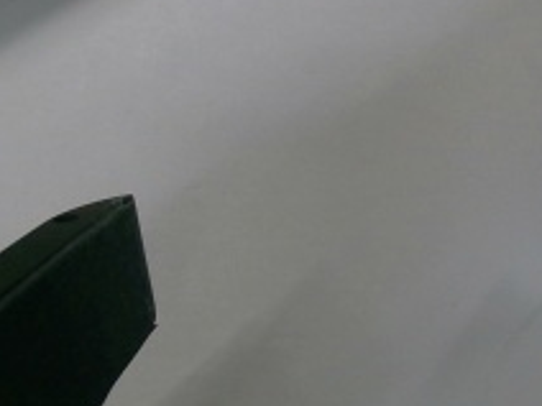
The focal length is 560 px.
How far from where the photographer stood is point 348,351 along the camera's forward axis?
11.7 centimetres

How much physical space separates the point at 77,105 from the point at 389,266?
0.329 feet

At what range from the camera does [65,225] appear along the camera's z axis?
0.280 ft

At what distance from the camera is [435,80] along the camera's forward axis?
148 millimetres

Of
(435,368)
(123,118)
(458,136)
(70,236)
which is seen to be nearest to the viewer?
(70,236)

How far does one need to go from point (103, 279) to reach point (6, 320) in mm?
18

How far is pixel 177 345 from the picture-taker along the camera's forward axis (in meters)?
0.13

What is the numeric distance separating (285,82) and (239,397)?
0.09m

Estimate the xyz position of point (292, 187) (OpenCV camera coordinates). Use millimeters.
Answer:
(6, -4, 141)

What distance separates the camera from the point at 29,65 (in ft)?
0.60

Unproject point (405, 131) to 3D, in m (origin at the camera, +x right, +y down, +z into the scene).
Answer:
(0.035, -0.019, 0.142)

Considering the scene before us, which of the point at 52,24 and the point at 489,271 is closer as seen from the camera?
the point at 489,271

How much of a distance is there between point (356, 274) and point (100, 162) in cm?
7.6

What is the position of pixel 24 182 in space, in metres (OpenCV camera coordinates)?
(-0.063, -0.005, 0.159)

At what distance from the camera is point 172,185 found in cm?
14.8

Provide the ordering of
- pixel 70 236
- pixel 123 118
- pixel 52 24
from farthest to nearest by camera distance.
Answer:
pixel 52 24, pixel 123 118, pixel 70 236

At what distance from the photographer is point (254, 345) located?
0.401 ft

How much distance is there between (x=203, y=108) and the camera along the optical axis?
6.28 inches

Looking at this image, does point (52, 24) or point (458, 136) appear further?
point (52, 24)

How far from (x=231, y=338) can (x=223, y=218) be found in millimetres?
31

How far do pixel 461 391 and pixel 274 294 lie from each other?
46mm

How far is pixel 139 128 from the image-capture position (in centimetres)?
16.0
